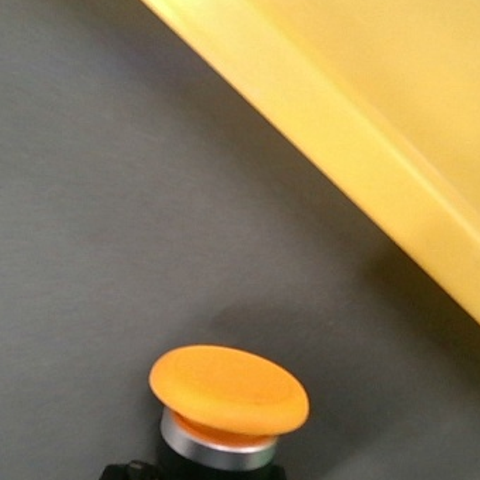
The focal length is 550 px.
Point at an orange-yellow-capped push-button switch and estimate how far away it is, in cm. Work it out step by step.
Position in the image: (225, 393)
Edges: (150, 377), (307, 413)
Apparent size = √((307 - 150)² + (413 - 377)²) = 161 px
Actual size ≈ 3.9 cm
Distance = focal length × actual size / apparent size = 550 × 3.9 / 161 = 13.3 cm
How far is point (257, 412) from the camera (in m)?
0.126
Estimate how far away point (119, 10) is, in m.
0.138
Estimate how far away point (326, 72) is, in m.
0.117
